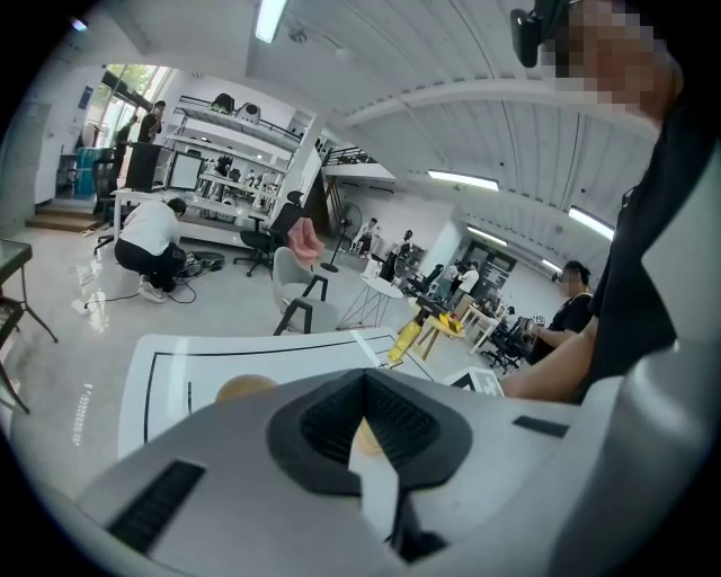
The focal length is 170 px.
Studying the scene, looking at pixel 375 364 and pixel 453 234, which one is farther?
pixel 453 234

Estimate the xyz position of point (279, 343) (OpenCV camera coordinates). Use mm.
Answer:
(-203, 145, 394)

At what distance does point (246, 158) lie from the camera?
1714 mm

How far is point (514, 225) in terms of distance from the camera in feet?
10.211

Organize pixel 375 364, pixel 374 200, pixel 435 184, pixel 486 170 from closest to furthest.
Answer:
pixel 375 364 → pixel 486 170 → pixel 435 184 → pixel 374 200

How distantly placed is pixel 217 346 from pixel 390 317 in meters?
2.585

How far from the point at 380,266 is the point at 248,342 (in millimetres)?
1405

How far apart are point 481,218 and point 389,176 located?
2772 mm

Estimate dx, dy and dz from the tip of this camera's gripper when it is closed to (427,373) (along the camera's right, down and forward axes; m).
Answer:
(0.230, 0.259, 0.433)

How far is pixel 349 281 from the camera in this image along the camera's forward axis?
11.154 feet

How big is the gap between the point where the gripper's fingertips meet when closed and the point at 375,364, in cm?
41.7

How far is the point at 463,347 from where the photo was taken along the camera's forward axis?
9.493 ft

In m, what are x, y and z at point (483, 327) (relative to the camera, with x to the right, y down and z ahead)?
(2.925, 0.991, 3.472)

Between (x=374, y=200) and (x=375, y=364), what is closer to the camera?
(x=375, y=364)

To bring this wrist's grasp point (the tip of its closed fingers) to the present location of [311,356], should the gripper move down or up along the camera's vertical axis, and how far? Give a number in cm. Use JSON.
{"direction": "down", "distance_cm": 12.8}

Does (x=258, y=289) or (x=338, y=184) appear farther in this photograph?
(x=338, y=184)

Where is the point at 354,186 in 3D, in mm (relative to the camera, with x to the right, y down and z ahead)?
(-221, -3533, 5555)

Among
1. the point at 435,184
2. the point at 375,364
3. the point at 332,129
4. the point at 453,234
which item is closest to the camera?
the point at 375,364

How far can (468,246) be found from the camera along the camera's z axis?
4.752m

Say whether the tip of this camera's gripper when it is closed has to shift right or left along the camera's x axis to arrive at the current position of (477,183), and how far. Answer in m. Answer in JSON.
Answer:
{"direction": "right", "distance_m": 1.662}

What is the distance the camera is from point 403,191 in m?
4.609

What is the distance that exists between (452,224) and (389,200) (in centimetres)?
201.1

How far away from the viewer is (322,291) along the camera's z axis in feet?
4.541

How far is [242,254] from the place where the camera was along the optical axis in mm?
2354

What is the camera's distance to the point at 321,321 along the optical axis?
45.76 inches

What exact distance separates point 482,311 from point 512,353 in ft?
3.586

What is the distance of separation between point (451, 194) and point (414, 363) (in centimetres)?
444.4
